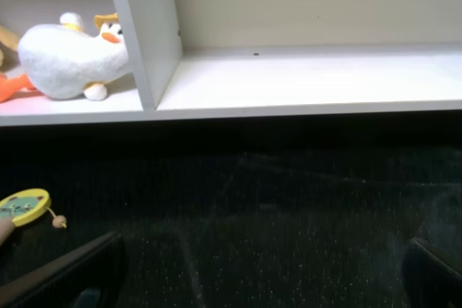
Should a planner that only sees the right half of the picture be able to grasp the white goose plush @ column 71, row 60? no
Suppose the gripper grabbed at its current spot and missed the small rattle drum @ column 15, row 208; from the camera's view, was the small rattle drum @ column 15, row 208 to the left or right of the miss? left
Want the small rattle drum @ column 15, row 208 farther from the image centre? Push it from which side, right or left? right
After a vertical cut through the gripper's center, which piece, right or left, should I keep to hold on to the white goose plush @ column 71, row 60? left
